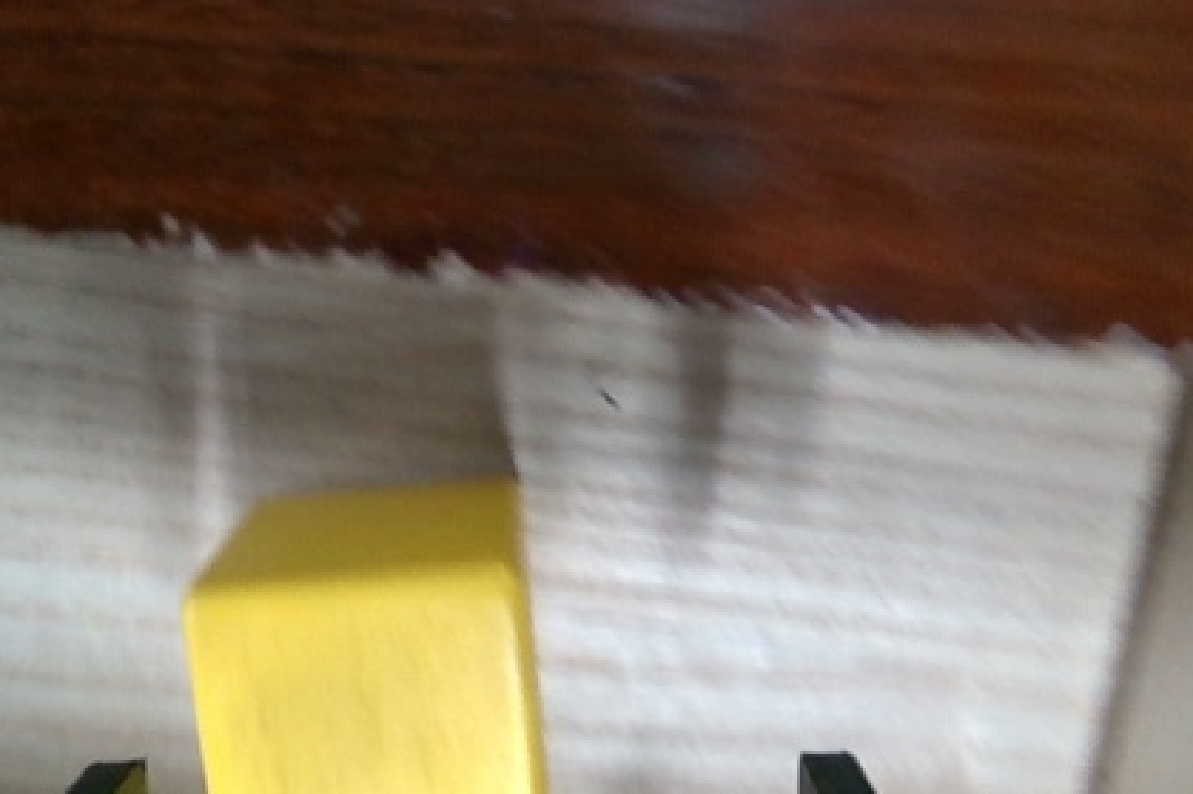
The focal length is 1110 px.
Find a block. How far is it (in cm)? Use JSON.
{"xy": [371, 692], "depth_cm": 15.0}
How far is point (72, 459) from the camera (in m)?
0.200
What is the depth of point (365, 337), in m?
0.198
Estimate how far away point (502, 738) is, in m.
0.150
